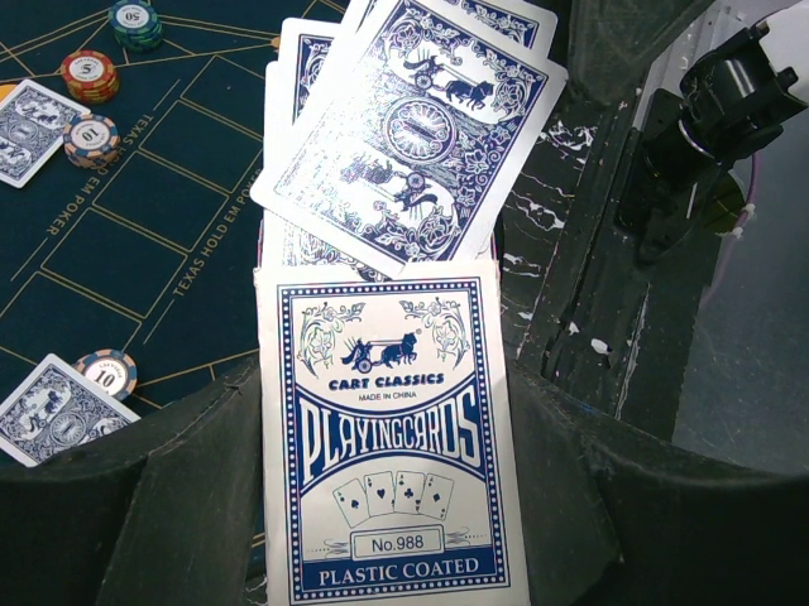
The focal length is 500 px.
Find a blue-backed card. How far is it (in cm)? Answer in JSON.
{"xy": [411, 144], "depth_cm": 14.2}
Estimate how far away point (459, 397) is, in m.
0.129
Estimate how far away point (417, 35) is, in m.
0.150
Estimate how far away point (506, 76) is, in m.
0.151
